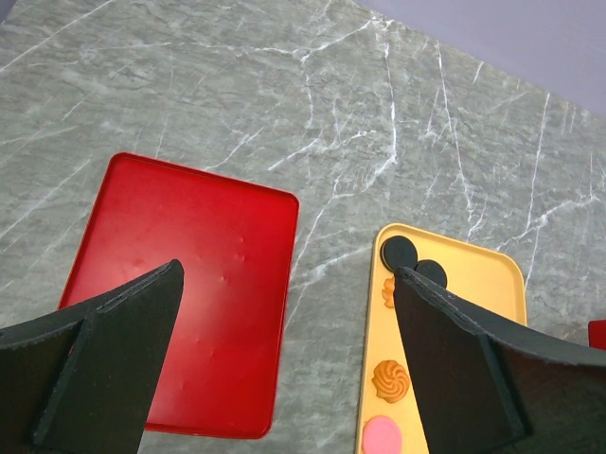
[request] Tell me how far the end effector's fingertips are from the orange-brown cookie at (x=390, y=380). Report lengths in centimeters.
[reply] Measured from the fingertips, the orange-brown cookie at (x=390, y=380) is 29.0 centimeters away.
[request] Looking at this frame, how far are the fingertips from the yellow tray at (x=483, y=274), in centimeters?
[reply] The gap from the gripper tips to the yellow tray at (x=483, y=274) is around 41.0 centimeters.
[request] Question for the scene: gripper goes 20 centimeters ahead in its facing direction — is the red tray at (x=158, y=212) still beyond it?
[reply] No.
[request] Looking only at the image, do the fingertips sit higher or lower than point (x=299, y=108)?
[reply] The fingertips are lower in the image.
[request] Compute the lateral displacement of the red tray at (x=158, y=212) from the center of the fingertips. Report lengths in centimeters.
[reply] I need to move sideways to line up with the red tray at (x=158, y=212), and the move is 14.1 centimeters left.
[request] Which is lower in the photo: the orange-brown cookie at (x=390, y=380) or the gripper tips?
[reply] In the photo, the orange-brown cookie at (x=390, y=380) appears lower than the gripper tips.
